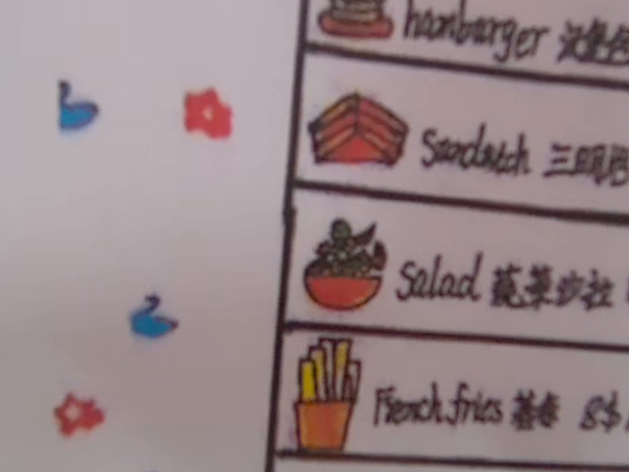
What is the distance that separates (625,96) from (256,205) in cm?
5.5

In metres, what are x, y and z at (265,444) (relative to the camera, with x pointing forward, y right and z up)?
(0.098, -0.008, -0.030)

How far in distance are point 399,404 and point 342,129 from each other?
4.0 cm

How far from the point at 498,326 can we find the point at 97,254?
0.196ft

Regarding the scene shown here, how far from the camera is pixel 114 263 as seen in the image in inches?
3.50

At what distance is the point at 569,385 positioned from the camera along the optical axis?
10.2cm

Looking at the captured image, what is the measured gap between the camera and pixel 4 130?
8.2 centimetres

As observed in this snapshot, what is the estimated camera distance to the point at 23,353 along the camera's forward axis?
0.287 ft

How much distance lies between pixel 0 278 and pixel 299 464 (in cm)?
5.1

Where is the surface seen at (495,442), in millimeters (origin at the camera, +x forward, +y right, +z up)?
(103, 29, -31)

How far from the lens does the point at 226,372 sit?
95 mm

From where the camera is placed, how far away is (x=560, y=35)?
9.2cm

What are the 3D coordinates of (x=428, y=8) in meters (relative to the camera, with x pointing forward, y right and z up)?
(0.089, 0.015, 0.029)

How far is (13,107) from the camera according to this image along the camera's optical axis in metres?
0.082

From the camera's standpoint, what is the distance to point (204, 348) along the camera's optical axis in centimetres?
9.4

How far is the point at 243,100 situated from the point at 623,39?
54 mm

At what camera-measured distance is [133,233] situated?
8.9 centimetres
